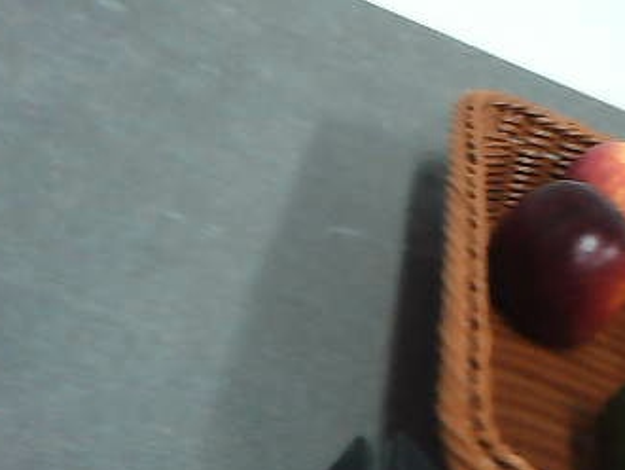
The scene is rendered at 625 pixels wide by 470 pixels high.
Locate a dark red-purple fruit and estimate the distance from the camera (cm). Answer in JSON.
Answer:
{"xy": [561, 260], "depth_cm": 33.7}

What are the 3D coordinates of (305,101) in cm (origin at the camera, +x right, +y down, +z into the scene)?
(-0.4, -7.8, 50.6)

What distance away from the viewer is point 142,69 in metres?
0.467

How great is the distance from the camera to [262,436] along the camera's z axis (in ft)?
0.928

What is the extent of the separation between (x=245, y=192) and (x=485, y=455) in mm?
212

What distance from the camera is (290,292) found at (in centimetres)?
35.0

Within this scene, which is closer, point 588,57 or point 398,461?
point 398,461

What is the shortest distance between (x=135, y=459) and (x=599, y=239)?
195mm

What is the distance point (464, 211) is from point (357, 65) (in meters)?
0.283

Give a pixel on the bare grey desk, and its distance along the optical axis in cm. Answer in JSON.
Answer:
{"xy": [48, 275], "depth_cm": 31.1}

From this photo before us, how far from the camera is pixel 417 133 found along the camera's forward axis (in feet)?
1.732

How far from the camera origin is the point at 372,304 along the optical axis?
0.363 m

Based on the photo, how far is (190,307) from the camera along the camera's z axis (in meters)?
0.323

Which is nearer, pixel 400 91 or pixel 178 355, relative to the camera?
pixel 178 355

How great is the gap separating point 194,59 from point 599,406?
0.295m

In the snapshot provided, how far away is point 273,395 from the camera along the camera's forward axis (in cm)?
30.0

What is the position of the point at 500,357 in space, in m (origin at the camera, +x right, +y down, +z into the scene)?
(0.077, 0.050, 0.346)

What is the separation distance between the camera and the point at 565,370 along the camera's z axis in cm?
35.5

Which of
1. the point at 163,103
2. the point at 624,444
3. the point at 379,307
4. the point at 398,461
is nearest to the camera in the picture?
the point at 398,461
